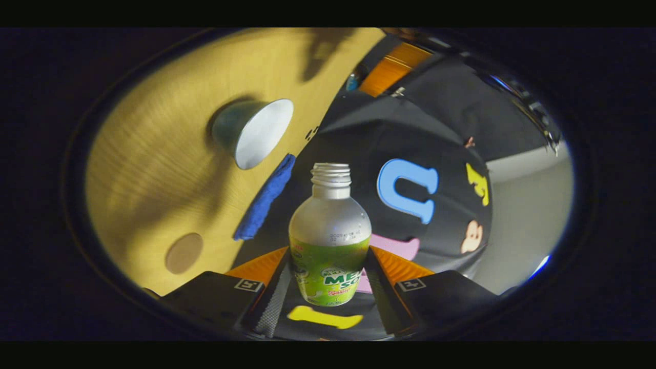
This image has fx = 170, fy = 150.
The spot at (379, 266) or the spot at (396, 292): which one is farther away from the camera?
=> The spot at (379, 266)
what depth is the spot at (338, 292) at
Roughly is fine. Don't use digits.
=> Twelve centimetres
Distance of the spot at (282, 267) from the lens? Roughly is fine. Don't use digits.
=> Eleven centimetres
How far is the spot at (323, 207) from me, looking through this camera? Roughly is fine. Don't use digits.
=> Eleven centimetres
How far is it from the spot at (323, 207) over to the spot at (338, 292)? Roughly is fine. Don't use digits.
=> Eight centimetres
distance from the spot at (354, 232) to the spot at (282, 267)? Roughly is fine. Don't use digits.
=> Six centimetres
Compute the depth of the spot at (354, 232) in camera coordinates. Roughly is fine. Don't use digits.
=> Eleven centimetres
